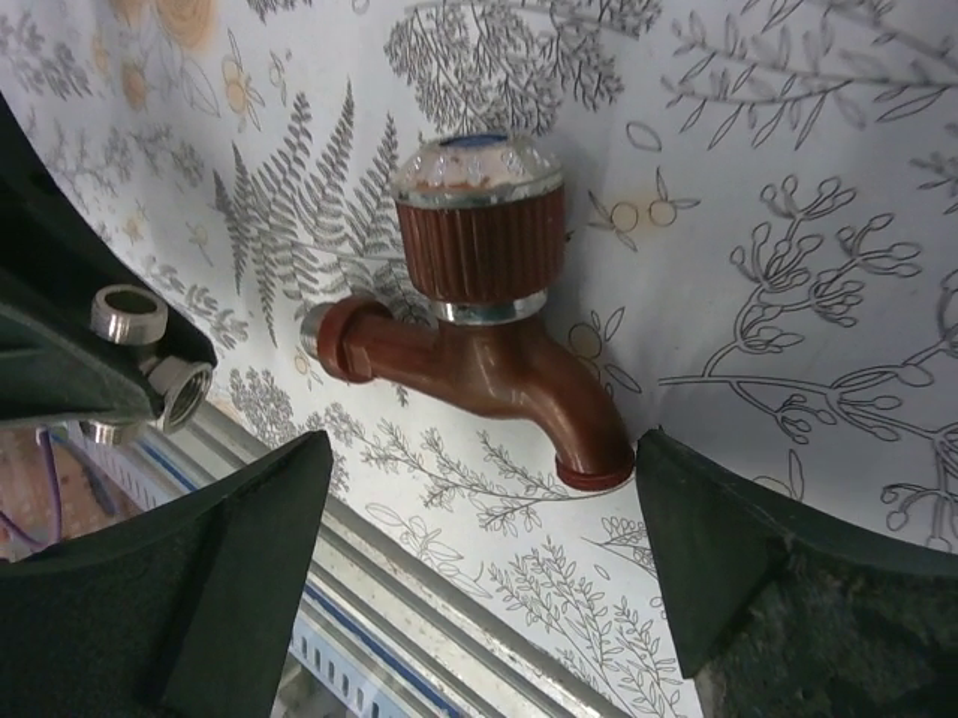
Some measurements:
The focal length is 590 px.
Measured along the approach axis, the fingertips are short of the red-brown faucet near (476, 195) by 17 mm.
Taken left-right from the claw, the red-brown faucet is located 1 mm to the left.
